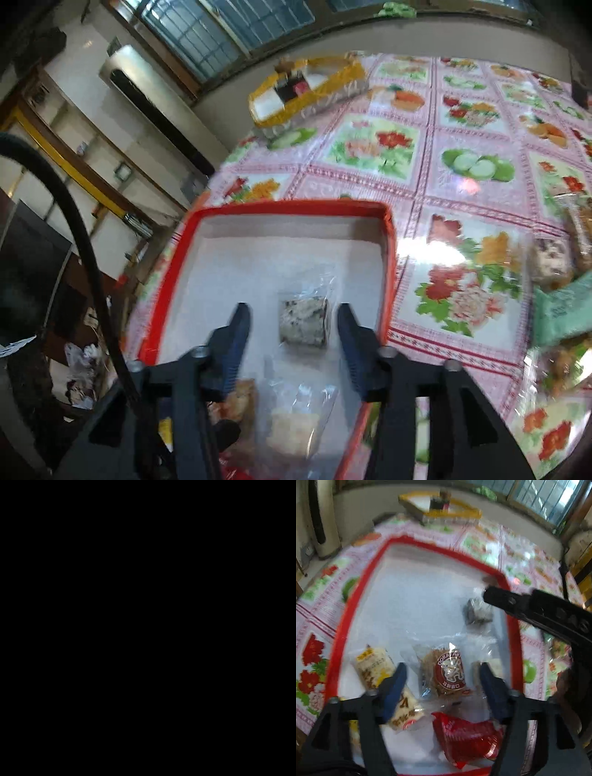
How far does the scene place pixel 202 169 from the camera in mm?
1750

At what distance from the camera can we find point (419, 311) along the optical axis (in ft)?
0.47

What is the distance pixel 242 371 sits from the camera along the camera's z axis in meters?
0.16

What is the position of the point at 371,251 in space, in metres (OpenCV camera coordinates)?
(0.058, 0.001, 0.162)

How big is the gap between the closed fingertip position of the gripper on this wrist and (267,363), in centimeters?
5.9

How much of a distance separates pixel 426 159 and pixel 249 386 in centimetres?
26.9

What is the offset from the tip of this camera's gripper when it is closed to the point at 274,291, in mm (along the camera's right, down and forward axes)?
(-16, -3, 53)

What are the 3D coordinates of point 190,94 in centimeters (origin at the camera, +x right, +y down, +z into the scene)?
(-89.2, -134.4, 148.4)

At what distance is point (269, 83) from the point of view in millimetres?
458

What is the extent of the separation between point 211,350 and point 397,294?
0.14 m

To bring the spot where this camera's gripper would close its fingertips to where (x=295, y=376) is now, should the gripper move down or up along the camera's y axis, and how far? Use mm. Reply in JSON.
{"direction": "down", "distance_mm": 52}

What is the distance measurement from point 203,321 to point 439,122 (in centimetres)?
35.8

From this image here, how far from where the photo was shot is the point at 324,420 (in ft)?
0.39

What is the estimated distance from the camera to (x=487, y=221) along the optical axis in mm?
141

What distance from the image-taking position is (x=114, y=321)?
113.3 cm

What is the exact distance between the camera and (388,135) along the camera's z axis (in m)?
0.23

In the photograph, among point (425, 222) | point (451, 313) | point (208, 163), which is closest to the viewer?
point (451, 313)

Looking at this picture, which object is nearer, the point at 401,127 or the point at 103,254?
the point at 401,127

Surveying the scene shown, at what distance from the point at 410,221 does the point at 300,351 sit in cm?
14.0

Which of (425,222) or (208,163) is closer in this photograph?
(425,222)

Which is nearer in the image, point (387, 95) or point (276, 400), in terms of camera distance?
point (276, 400)

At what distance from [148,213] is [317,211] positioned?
2.02 meters

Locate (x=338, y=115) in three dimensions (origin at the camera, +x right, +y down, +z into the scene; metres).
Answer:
(0.060, -0.183, 0.266)

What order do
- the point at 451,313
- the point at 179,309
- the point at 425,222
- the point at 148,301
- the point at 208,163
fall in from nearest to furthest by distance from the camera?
the point at 451,313, the point at 425,222, the point at 179,309, the point at 148,301, the point at 208,163

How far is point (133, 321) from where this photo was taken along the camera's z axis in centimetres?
25.3

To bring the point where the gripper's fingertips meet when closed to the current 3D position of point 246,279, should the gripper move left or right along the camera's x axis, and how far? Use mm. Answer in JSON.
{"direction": "left", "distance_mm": 42}

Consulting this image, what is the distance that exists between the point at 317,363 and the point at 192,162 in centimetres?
193.6
